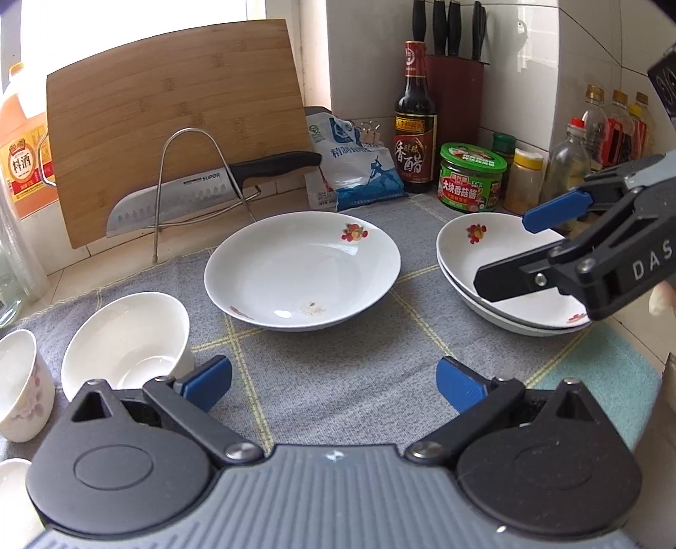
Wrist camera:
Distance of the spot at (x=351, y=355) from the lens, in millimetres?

241 millimetres or so.

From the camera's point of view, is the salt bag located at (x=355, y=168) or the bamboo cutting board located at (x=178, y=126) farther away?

The salt bag is further.

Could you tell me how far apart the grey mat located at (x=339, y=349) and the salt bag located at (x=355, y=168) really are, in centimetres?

Close to 28.3 centimetres.

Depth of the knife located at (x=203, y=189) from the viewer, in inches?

Its depth is about 14.2 inches.

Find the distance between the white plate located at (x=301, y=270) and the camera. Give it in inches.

Roughly 12.7 inches from the viewpoint.

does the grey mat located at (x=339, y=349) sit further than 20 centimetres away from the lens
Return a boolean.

true

